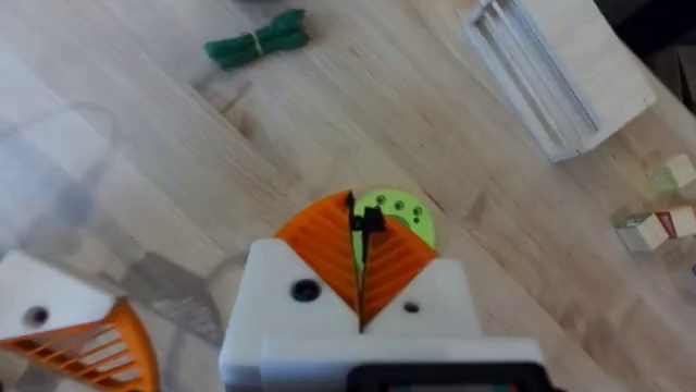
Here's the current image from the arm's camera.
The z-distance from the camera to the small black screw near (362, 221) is 18.7 cm.
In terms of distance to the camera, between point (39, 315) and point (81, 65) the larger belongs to point (81, 65).
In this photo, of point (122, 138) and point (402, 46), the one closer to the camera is point (122, 138).
